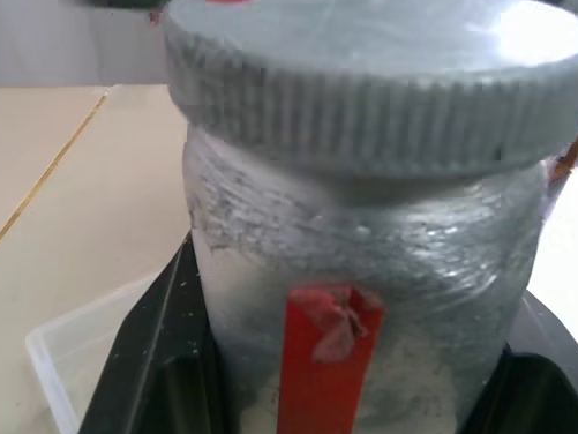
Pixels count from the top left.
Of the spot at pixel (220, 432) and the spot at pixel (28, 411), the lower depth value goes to the spot at pixel (220, 432).
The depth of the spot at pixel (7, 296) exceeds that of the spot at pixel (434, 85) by 25 cm.
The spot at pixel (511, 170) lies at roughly 5 cm from the camera.
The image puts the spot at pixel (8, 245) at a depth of 34 cm.
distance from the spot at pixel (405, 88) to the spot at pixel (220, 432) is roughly 5 cm
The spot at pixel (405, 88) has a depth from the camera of 5 cm.
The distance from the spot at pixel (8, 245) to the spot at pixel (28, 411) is 16 cm.
